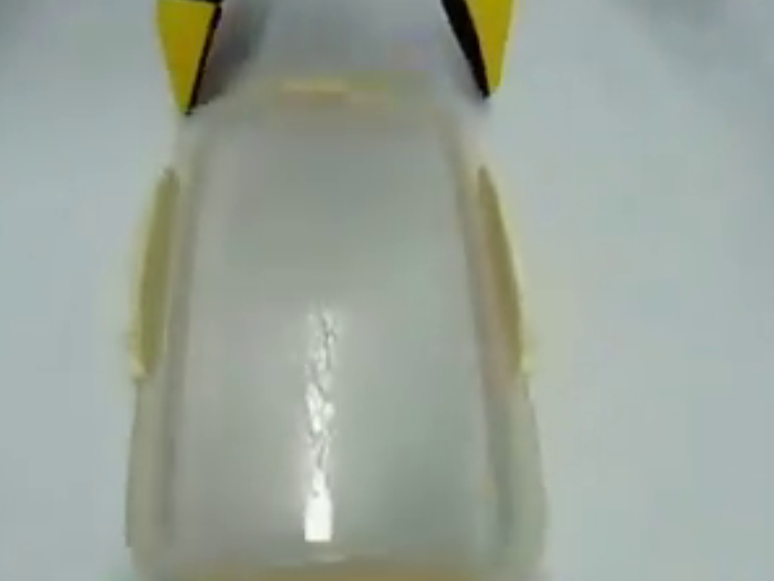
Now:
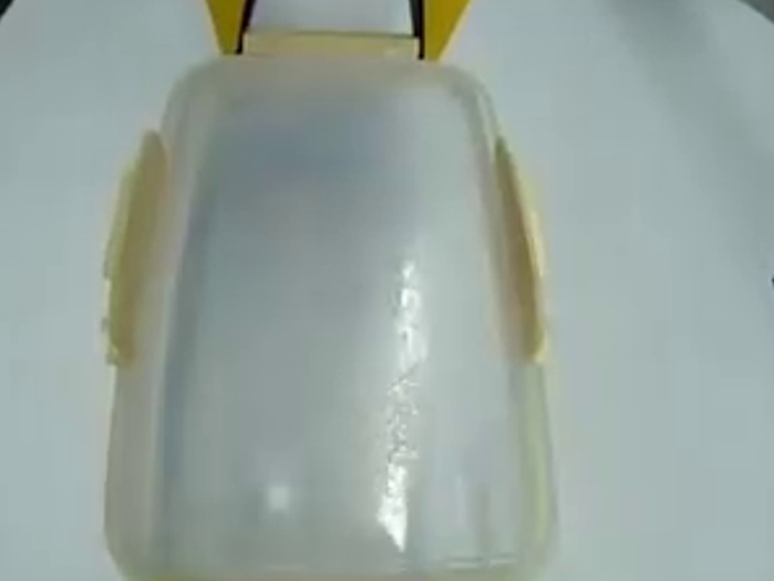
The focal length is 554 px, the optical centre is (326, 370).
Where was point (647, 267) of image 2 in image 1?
[759, 370]
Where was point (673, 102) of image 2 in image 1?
[739, 101]
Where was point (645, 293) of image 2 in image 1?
[760, 417]
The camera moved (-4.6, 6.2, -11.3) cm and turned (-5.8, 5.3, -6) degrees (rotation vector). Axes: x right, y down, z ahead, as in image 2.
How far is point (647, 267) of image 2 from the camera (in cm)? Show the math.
In image 1: (759, 370)
Lens distortion: too large to triangulate
Estimated depth ≈ 29.2 cm
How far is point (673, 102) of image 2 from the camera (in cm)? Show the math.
In image 1: (739, 101)
Lens distortion: too large to triangulate
Estimated depth ≈ 35.1 cm
